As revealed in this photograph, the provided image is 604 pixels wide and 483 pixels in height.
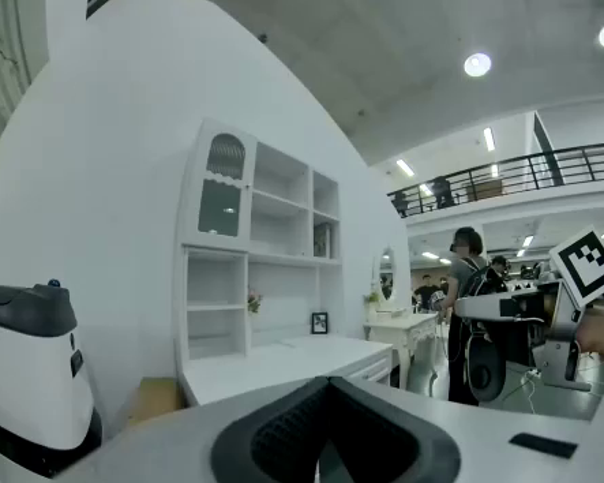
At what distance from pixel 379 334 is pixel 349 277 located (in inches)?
25.25

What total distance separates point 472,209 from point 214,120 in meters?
4.862

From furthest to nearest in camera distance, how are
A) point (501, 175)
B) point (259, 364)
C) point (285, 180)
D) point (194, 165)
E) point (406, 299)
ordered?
point (501, 175) → point (406, 299) → point (285, 180) → point (194, 165) → point (259, 364)

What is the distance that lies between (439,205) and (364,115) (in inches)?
129.64

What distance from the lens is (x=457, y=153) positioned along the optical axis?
5476 millimetres

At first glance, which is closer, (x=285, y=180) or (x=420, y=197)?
(x=285, y=180)

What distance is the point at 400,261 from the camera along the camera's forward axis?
2.638 meters

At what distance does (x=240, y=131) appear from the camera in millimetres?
1062

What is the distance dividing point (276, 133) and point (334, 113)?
193.57 inches

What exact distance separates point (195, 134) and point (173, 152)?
18.8cm

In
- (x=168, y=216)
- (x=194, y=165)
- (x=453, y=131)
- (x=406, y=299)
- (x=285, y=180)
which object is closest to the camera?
(x=194, y=165)

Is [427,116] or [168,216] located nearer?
[168,216]

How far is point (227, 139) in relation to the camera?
1007mm

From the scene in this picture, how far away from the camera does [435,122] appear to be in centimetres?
471.6

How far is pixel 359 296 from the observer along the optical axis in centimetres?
185.7

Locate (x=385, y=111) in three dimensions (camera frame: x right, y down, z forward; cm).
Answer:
(226.5, -383.6, 529.3)

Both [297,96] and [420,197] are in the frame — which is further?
[420,197]

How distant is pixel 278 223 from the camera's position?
142.7cm

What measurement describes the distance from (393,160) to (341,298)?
248.54 inches

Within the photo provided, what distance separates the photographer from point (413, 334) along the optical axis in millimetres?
1632

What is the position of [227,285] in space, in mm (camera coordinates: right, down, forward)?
(-416, 235, 1093)

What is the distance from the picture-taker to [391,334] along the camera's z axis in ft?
5.353

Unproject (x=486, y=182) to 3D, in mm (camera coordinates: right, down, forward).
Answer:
(4293, -1612, 3815)
